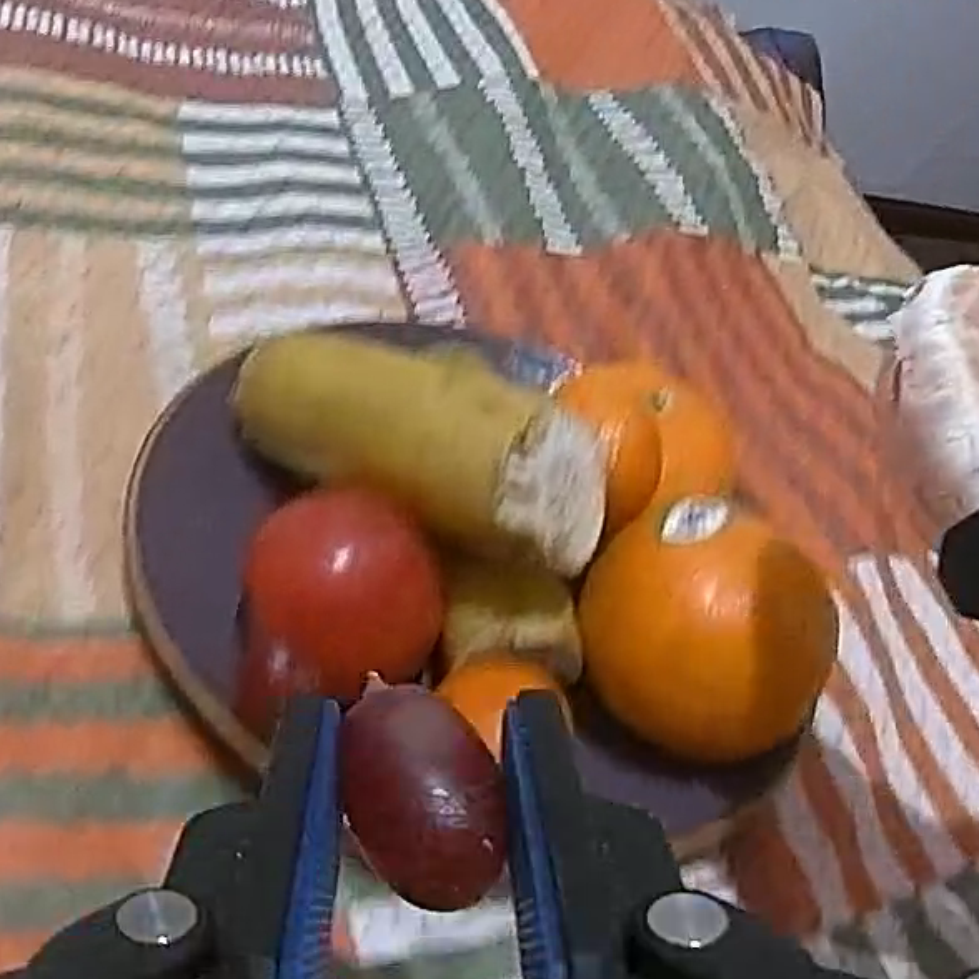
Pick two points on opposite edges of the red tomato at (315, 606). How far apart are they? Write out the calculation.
Real span ≈ 4.5 cm
Edges: (245, 606), (445, 606)
Span in the image = 445 - 245 = 200 px
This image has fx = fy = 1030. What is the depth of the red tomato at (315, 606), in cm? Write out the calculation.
Distance from the camera = focal length * real span / span in the image = 1030 * 4.5 / 200 = 23.2 cm
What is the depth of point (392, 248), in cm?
41.1
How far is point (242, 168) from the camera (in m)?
0.421
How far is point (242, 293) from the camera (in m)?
0.370
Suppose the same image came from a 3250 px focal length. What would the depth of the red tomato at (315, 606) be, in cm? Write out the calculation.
Distance from the camera = focal length * real span / span in the image = 3250 * 4.5 / 200 = 73.1 cm
